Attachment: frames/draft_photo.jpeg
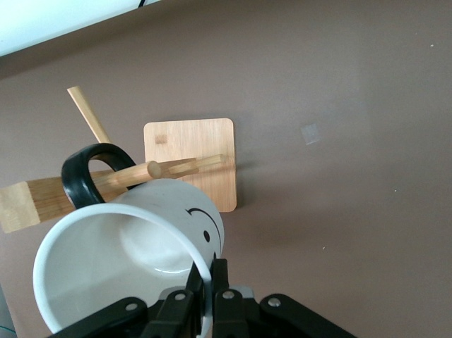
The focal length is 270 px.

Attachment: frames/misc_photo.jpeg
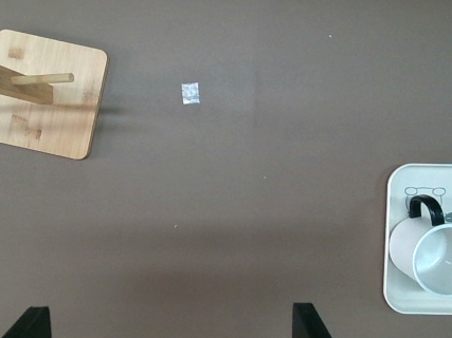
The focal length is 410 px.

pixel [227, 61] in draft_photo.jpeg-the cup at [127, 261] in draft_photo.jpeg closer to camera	The cup at [127, 261] in draft_photo.jpeg.
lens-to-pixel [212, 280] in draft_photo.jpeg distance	13 centimetres.
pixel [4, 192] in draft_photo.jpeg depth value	15 centimetres.
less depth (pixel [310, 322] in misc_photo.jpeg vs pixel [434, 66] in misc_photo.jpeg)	Pixel [310, 322] in misc_photo.jpeg.
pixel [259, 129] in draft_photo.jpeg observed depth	46 centimetres.
